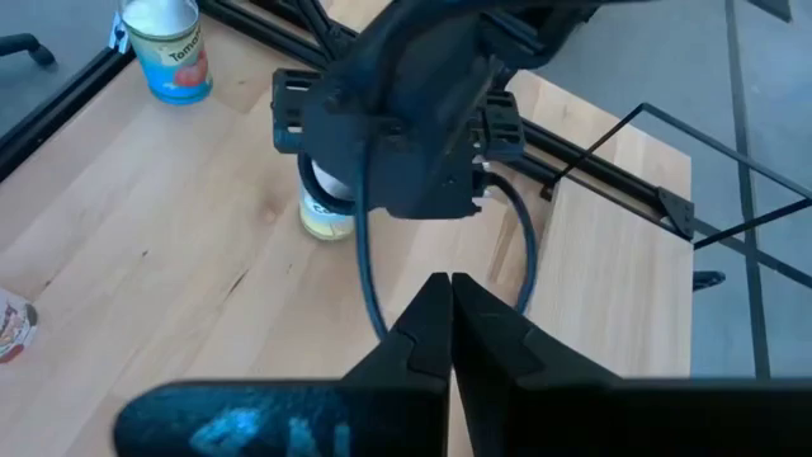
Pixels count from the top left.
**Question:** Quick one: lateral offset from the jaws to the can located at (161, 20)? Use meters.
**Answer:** 0.237 m left

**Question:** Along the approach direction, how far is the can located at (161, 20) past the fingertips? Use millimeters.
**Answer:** 323 mm

